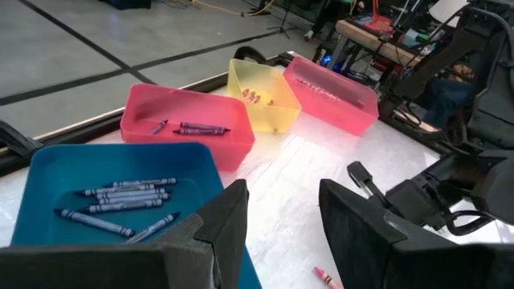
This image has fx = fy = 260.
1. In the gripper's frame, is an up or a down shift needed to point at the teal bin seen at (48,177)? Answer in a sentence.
In the gripper's own frame, pointing straight at the teal bin seen at (48,177) requires the gripper to move down.
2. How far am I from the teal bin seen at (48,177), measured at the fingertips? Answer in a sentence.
Measured at the fingertips, my distance to the teal bin seen at (48,177) is 29.1 cm.
